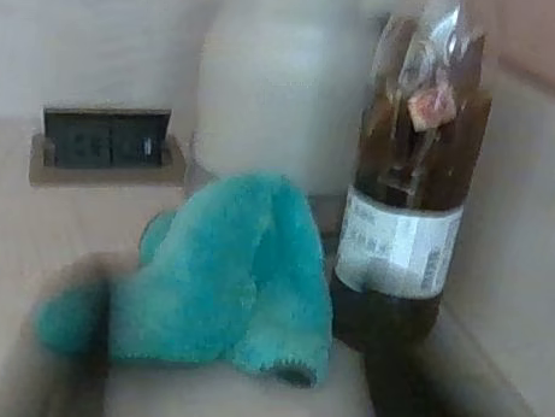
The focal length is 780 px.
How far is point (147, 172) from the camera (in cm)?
67.7
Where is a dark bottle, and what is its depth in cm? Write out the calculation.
Pixel: (434, 65)
Endpoints: (363, 116), (481, 139)
Span in the image = √((481 - 363)² + (139 - 116)²) = 120 px
True span ≈ 5.9 cm
Depth = focal length × true span / span in the image = 780 × 5.9 / 120 = 38.4 cm
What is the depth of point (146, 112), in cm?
69.1
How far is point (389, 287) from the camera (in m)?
0.425
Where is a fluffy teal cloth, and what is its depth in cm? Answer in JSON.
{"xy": [225, 294], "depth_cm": 41.8}
